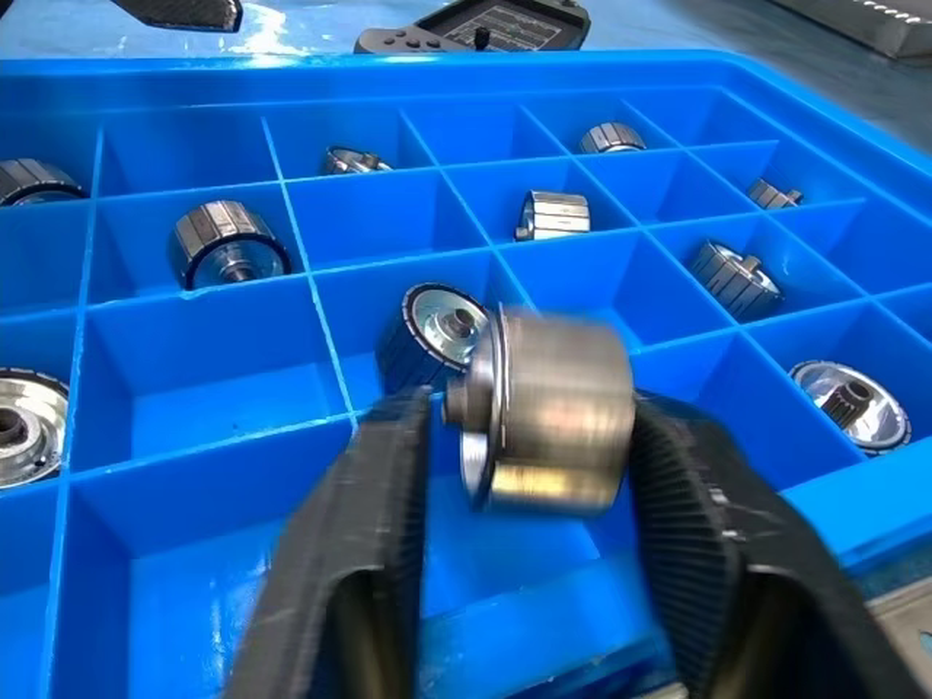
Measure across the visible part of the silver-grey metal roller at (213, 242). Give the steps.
Real size ≈ 3.2 cm
Endpoints: (169, 250), (271, 234)
Apparent size = √((271 - 169)² + (250 - 234)²) = 103 px
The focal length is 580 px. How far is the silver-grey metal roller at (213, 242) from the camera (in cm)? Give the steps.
Distance from the camera = focal length × real size / apparent size = 580 × 3.2 / 103 = 18.0 cm
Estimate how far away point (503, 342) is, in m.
0.091
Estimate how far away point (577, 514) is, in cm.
9.3
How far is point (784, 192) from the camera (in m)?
0.244
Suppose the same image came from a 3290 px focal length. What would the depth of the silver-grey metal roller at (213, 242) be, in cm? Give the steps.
Distance from the camera = focal length × real size / apparent size = 3290 × 3.2 / 103 = 102.2 cm
